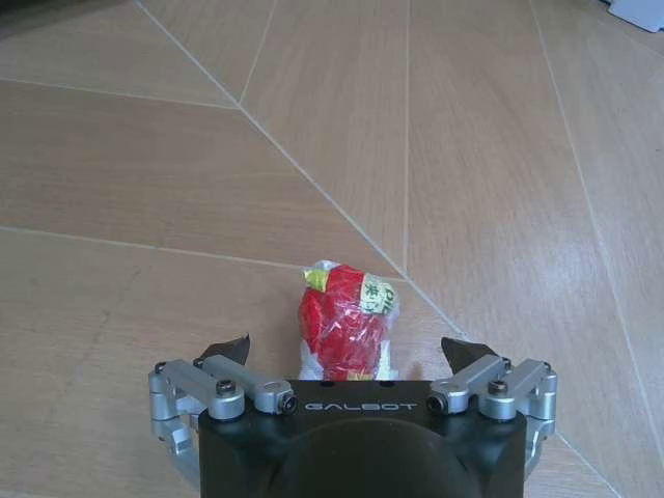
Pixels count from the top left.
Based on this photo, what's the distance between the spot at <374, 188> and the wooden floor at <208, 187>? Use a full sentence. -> As the crow flies, the spot at <374, 188> to the wooden floor at <208, 187> is 0.120 meters.
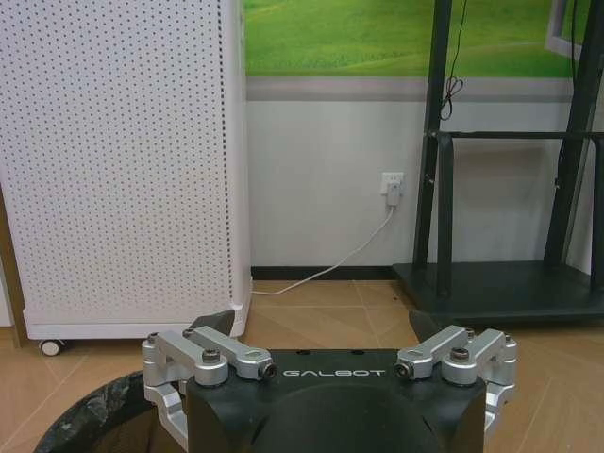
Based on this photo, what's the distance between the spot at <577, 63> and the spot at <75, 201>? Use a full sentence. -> As the crow flies, the spot at <577, 63> to the spot at <75, 201> is 1.685 meters.
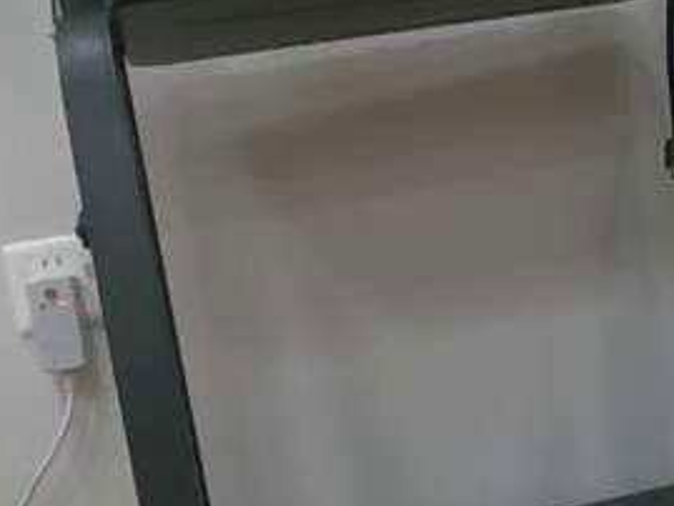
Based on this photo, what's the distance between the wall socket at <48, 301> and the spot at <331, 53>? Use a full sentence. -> As the crow flies, the wall socket at <48, 301> to the spot at <331, 53> is 0.346 meters.
